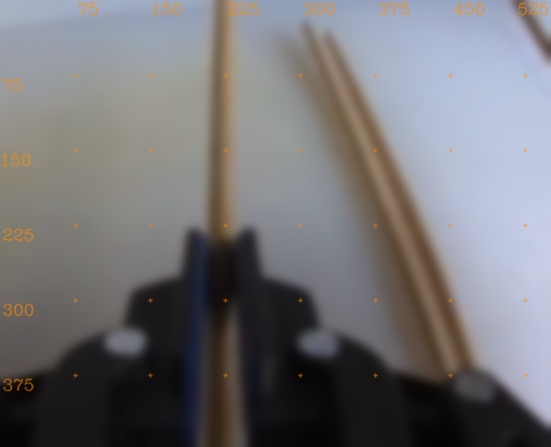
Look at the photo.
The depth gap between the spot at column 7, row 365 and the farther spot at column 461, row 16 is 4.5 in.
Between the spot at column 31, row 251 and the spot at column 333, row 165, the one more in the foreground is the spot at column 31, row 251.
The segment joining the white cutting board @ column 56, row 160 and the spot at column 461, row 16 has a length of 9.5 in.
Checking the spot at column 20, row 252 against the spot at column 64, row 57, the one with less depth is the spot at column 20, row 252.
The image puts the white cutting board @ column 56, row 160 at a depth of 7.6 in.
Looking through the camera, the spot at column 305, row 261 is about 7.7 in away.
